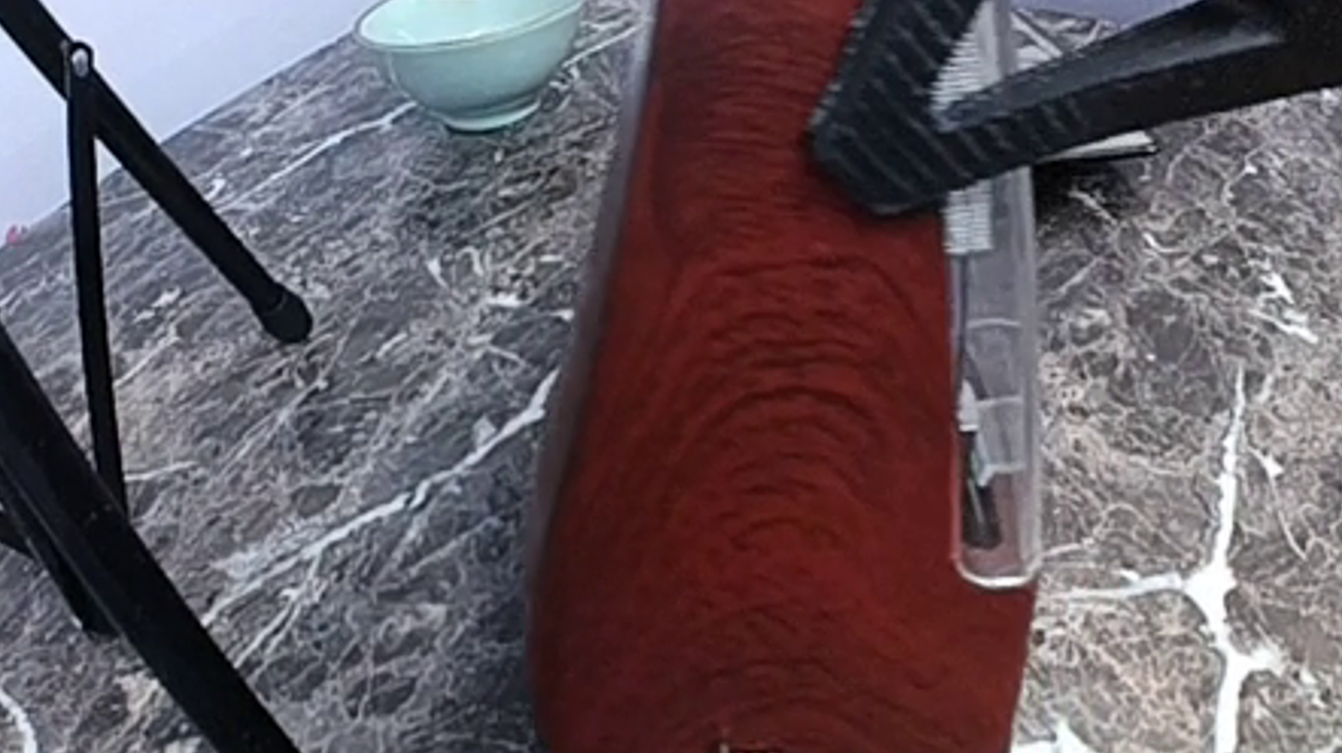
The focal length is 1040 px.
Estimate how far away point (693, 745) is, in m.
0.202
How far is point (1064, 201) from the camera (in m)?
0.395
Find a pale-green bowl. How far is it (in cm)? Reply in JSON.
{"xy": [472, 44], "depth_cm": 45.7}
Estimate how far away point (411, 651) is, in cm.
27.7
